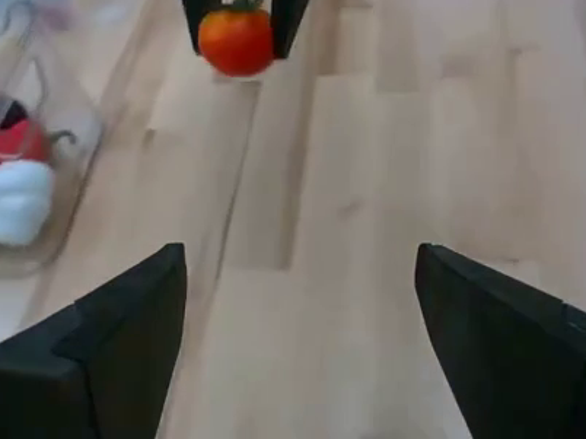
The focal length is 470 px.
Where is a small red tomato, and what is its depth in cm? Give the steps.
Position in the image: (235, 32)
Endpoints: (210, 62), (269, 14)
Apparent size = √((269 − 210)² + (62 − 14)²) = 76 px
Physical size ≈ 3.0 cm
Depth = focal length × physical size / apparent size = 470 × 3.0 / 76 = 18.6 cm
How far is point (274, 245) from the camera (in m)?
0.29
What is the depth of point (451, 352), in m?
0.09
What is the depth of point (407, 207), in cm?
28.1
